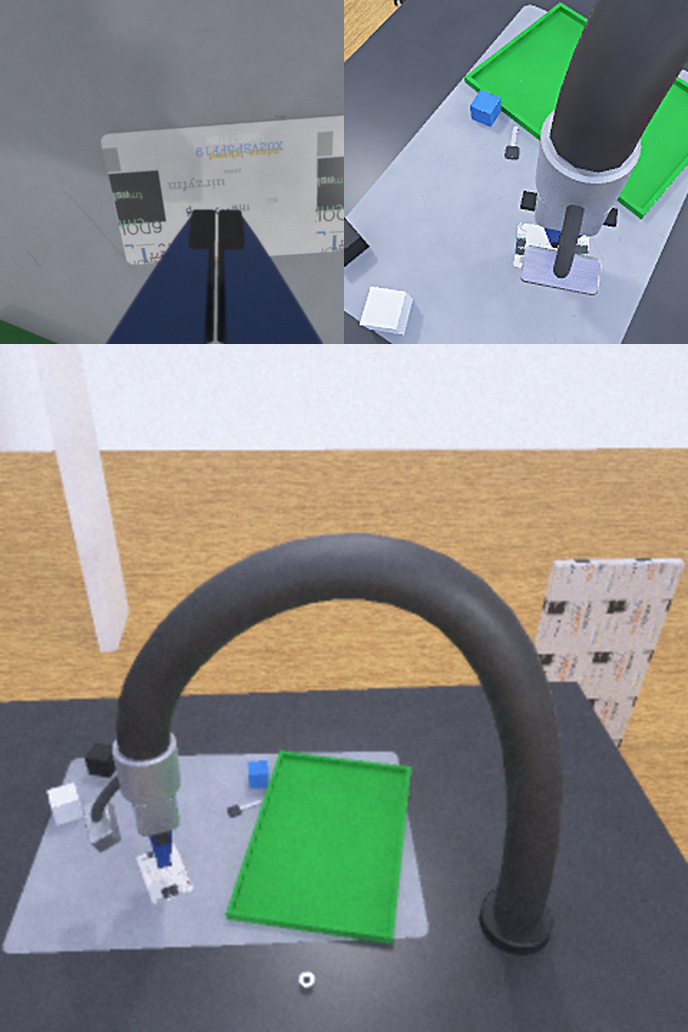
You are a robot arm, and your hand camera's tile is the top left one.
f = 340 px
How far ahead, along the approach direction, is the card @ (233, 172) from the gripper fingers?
approximately 23 mm
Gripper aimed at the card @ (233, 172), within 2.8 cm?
yes
